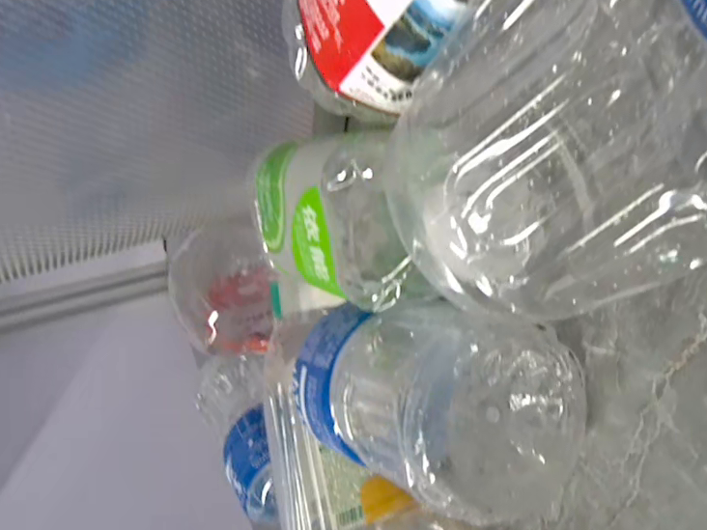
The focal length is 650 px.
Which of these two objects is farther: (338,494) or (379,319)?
(338,494)

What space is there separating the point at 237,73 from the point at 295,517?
0.205m

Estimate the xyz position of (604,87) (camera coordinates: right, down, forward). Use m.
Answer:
(0.052, -0.035, 0.126)

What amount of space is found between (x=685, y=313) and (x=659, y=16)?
0.085 metres

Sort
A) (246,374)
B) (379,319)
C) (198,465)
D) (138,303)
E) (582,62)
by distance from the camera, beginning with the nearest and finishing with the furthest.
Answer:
1. (582,62)
2. (379,319)
3. (246,374)
4. (198,465)
5. (138,303)

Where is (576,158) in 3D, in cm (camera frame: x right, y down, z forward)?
(4.8, -2.2, 13.6)

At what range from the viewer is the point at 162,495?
92.7 cm

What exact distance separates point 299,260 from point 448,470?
0.106m

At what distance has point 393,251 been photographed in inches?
8.79

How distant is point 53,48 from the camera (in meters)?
0.273

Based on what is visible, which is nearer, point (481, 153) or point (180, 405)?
point (481, 153)

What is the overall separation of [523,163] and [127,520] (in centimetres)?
86.6

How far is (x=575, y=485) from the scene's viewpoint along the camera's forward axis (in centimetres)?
23.4

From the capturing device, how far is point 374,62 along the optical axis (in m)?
0.200

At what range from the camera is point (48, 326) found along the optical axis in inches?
40.61

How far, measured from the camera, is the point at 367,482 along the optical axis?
1.093ft

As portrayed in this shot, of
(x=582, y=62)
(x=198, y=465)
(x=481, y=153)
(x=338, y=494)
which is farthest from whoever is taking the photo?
(x=198, y=465)

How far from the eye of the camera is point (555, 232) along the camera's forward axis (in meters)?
0.147

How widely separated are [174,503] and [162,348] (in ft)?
0.654

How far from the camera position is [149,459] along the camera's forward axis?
94.8 cm

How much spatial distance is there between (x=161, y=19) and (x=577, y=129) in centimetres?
20.3

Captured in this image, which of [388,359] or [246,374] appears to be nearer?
[388,359]

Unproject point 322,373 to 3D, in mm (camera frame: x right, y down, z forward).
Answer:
(-8, 37, 265)
